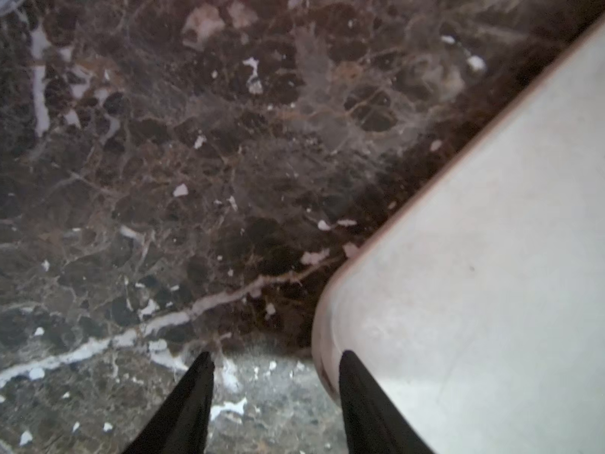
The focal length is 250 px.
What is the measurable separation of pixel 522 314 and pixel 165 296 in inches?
5.63

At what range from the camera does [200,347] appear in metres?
0.11

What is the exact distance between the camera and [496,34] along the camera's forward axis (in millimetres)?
96

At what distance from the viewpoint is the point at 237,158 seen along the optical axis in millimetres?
98

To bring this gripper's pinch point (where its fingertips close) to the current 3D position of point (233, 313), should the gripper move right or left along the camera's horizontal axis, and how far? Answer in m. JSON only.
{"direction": "left", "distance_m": 0.018}

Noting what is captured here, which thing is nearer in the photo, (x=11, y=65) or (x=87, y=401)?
(x=11, y=65)

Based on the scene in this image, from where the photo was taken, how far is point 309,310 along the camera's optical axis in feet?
0.35

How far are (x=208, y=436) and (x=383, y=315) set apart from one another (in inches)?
3.72

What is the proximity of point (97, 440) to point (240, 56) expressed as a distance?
0.18m

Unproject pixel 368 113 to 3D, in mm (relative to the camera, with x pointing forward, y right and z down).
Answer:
(98, 24, -40)

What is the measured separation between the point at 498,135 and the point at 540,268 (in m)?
0.05

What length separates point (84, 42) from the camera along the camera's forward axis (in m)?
0.09

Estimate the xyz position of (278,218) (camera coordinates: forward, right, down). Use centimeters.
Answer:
(10.1, -1.0, -0.3)

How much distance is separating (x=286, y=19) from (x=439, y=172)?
0.08 m

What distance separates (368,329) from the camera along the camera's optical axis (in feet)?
0.35

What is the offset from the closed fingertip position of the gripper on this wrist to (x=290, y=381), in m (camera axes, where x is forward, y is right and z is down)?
(0.017, 0.006, 0.014)

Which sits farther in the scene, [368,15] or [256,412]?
[256,412]

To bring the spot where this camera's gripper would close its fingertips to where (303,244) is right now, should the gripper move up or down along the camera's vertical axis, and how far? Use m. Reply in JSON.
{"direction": "up", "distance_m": 0.042}

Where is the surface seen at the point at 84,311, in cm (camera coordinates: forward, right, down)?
(10.5, -9.8, 3.6)

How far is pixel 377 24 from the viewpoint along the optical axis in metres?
0.09

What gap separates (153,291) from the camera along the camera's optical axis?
0.341ft

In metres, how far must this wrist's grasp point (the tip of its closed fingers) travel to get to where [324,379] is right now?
0.03

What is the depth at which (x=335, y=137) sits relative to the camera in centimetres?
9.8

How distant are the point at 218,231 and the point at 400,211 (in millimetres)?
72
